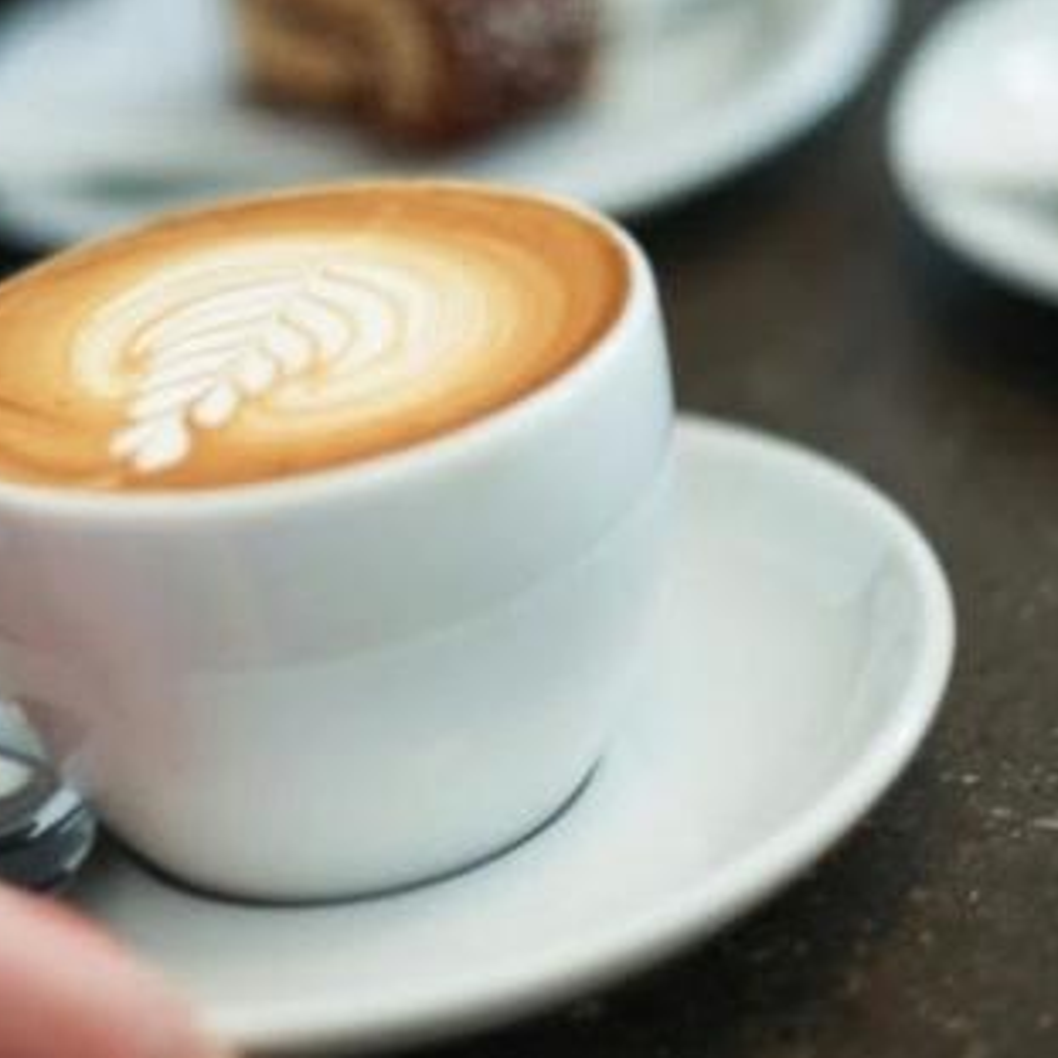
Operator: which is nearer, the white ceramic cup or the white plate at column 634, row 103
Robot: The white ceramic cup.
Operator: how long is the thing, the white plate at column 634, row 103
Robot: 6.8 inches.
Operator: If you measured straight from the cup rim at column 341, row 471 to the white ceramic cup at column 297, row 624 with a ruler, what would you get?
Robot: 0.7 inches.
